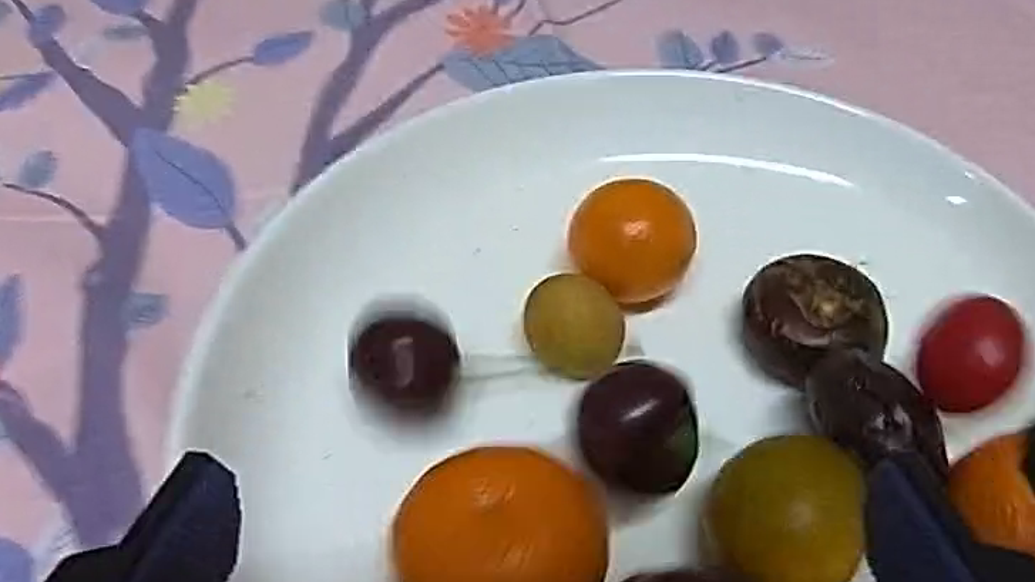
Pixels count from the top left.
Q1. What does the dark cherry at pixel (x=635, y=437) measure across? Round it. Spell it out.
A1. Three centimetres.

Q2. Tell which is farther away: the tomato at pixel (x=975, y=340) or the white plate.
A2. The white plate.

